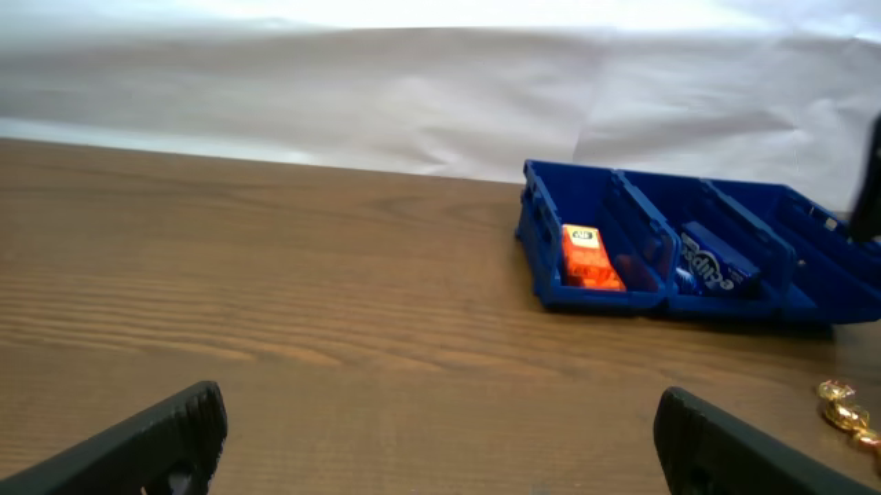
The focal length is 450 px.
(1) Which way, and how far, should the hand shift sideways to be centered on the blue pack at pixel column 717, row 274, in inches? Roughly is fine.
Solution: 10 in to the right
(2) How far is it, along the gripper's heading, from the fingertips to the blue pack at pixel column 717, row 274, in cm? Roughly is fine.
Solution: ~29 cm
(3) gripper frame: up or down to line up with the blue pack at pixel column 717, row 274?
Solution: down
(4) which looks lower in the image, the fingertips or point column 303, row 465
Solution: point column 303, row 465
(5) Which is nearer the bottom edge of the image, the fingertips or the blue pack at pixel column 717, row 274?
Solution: the fingertips
